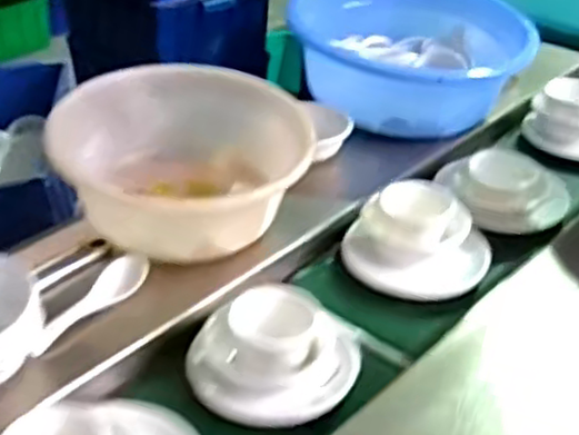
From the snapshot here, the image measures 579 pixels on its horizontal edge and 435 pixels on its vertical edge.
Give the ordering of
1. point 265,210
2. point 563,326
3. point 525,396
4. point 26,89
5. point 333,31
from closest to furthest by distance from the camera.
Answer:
1. point 525,396
2. point 563,326
3. point 265,210
4. point 333,31
5. point 26,89

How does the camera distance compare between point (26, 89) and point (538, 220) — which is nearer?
point (538, 220)

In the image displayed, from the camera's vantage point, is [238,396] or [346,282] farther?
[346,282]

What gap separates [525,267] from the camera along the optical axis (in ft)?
2.65

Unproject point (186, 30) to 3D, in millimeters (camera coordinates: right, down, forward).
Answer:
(-273, -494, 2097)

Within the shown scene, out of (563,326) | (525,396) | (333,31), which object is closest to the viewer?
(525,396)

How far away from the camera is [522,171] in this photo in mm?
909

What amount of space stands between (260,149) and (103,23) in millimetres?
1333

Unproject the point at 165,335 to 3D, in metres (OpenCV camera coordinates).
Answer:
(-0.113, 0.107, 0.719)

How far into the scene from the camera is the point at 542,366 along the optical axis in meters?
0.68

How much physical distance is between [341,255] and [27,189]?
2.702 feet

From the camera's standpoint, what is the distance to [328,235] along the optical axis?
86.5 cm

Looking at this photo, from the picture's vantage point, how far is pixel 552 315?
2.439 feet

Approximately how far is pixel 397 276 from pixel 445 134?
10.60 inches

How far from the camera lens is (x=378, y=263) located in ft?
2.77

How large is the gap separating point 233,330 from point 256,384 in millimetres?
50

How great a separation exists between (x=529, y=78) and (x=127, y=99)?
0.67m

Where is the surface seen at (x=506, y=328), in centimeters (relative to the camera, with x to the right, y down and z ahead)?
(19.7, 10.1, 72.1)

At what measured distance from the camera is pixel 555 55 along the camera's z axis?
1298mm

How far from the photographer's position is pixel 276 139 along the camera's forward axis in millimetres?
967

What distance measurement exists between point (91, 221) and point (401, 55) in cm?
51.7

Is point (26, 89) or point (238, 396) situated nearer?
point (238, 396)

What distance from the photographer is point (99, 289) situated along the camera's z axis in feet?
2.45
